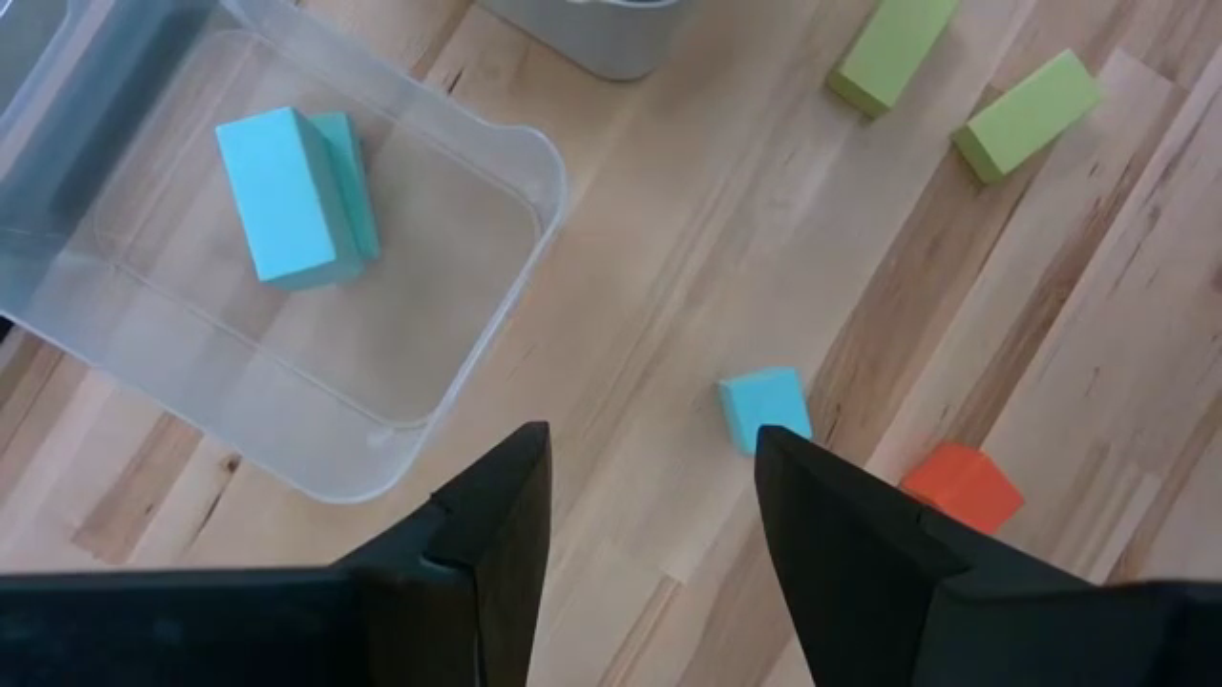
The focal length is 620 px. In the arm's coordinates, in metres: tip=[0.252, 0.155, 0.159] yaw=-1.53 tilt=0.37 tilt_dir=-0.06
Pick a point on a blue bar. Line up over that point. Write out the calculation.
Blue bar: at (293, 191)
Going straight down, the gripper lands at: (624, 400)
Error right in the image: about -0.122 m
Error up in the image: about 0.078 m
Image right, in the arm's axes = (cos(yaw), sin(yaw)) = (cos(-1.53), sin(-1.53)) = (0.041, -0.999)
Image up, in the arm's axes = (-sin(yaw), cos(yaw)) = (0.999, 0.041)
Move = error right * image right + error up * image up = -0.122 * (0.041, -0.999) + 0.078 * (0.999, 0.041) = (0.073, 0.125) m
Goal = tip + move = (0.252, 0.155) + (0.073, 0.125) = (0.325, 0.280) m
Length of the move = sqrt(0.073^2 + 0.125^2) = 0.145 m
Lined up before the move (within 0.02 m)? 0.145 >= 0.02, so no
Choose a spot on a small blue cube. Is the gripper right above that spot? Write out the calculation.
Small blue cube: at (764, 405)
Going straight down, the gripper lands at: (624, 400)
Error right in the image: about 0.057 m
Error up in the image: about -0.001 m
Image right, in the arm's axes = (cos(yaw), sin(yaw)) = (cos(-1.53), sin(-1.53)) = (0.041, -0.999)
Image up, in the arm's axes = (-sin(yaw), cos(yaw)) = (0.999, 0.041)
Move = error right * image right + error up * image up = 0.057 * (0.041, -0.999) + (-0.001) * (0.999, 0.041) = (0.001, -0.057) m
Goal = tip + move = (0.252, 0.155) + (0.001, -0.057) = (0.253, 0.098) m
Length of the move = sqrt(0.001^2 + (-0.057)^2) = 0.057 m
Lined up (within 0.02 m)? 0.057 >= 0.02, so no
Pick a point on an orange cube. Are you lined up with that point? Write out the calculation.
Orange cube: at (959, 485)
Going straight down, the gripper lands at: (624, 400)
Error right in the image: about 0.141 m
Error up in the image: about -0.036 m
Image right, in the arm's axes = (cos(yaw), sin(yaw)) = (cos(-1.53), sin(-1.53)) = (0.041, -0.999)
Image up, in the arm's axes = (-sin(yaw), cos(yaw)) = (0.999, 0.041)
Move = error right * image right + error up * image up = 0.141 * (0.041, -0.999) + (-0.036) * (0.999, 0.041) = (-0.030, -0.142) m
Goal = tip + move = (0.252, 0.155) + (-0.030, -0.142) = (0.222, 0.013) m
Length of the move = sqrt((-0.030)^2 + (-0.142)^2) = 0.145 m
Lined up (within 0.02 m)? 0.145 >= 0.02, so no
